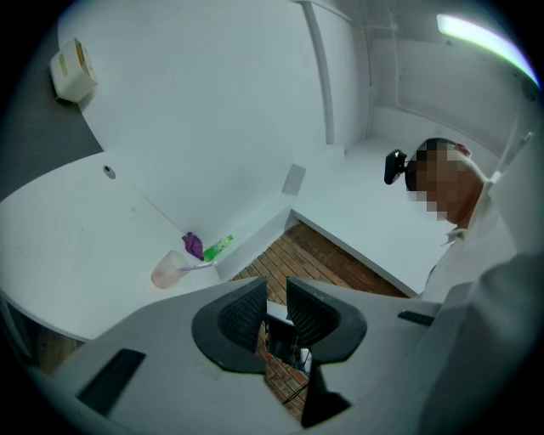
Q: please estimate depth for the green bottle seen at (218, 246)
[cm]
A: 68.0 centimeters
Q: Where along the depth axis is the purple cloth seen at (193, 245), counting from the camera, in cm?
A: 60.4 centimeters
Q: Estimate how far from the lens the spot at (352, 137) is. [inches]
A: 45.8 inches
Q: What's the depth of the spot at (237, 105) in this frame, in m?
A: 0.502 meters
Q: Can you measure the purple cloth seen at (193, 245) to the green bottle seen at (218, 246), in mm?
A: 134 millimeters
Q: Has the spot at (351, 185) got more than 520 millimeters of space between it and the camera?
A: yes
